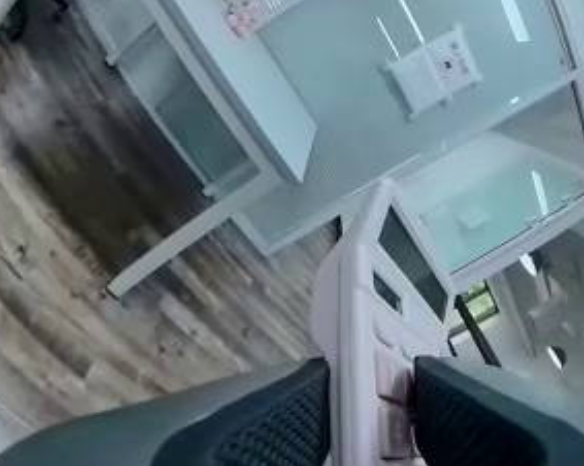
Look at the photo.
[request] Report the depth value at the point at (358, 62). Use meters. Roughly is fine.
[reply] Around 1.53 meters.
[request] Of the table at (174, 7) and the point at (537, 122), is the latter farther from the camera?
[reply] yep
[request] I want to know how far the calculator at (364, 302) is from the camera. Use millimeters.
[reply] Somewhere near 103 millimeters.
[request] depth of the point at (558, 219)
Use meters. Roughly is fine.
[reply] Somewhere near 1.79 meters.
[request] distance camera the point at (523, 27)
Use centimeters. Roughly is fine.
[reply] About 127 centimeters.
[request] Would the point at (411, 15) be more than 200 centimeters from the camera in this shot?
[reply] nope
